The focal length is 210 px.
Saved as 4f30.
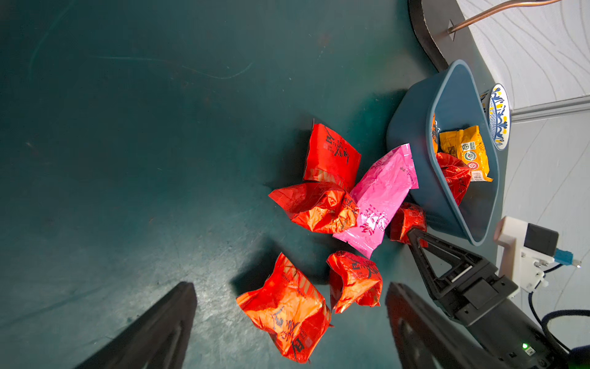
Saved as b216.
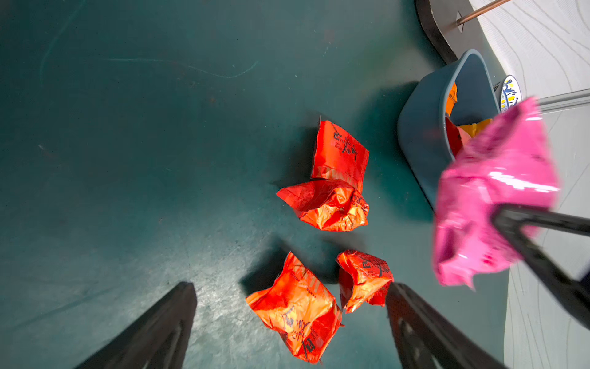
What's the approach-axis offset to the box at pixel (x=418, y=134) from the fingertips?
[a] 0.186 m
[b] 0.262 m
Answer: a
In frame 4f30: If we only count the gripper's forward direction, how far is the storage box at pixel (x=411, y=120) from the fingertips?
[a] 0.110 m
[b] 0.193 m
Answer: b
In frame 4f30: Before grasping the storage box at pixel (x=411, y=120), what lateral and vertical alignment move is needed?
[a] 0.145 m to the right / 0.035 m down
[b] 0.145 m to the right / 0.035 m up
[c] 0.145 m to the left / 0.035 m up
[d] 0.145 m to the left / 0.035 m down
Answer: b
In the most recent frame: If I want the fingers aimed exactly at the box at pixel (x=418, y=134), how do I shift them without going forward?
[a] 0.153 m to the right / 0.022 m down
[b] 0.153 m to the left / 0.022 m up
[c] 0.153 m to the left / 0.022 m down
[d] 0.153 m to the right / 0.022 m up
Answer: d
